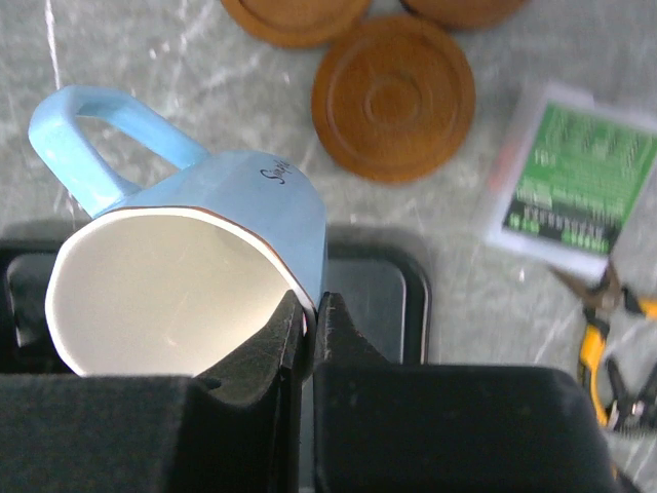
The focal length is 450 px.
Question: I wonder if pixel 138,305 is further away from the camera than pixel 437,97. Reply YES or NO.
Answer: NO

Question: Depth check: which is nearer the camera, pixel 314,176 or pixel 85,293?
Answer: Pixel 85,293

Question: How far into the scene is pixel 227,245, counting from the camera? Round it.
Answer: 19 cm

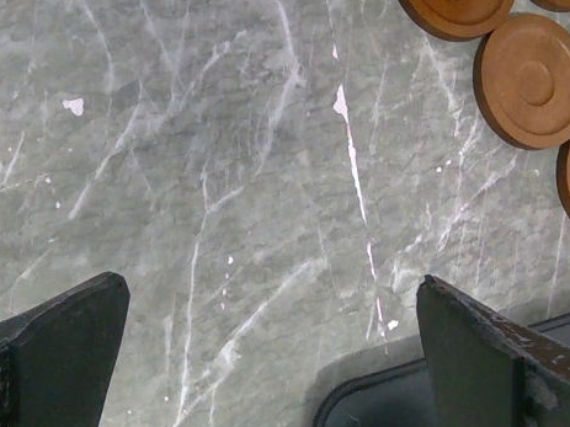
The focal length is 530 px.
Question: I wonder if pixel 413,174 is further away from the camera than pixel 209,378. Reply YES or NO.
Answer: YES

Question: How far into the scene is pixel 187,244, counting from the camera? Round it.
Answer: 34 cm

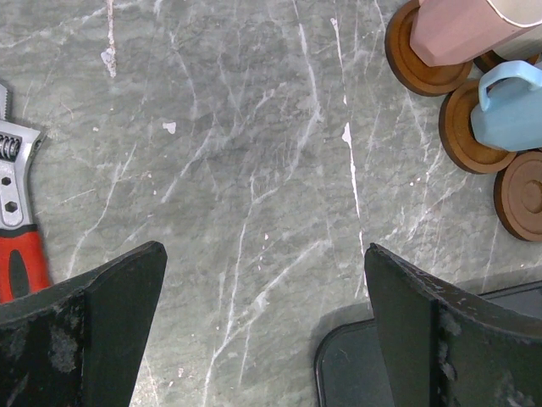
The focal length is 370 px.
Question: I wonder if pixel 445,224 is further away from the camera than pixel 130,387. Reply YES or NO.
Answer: YES

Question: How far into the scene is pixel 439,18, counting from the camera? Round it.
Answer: 34 cm

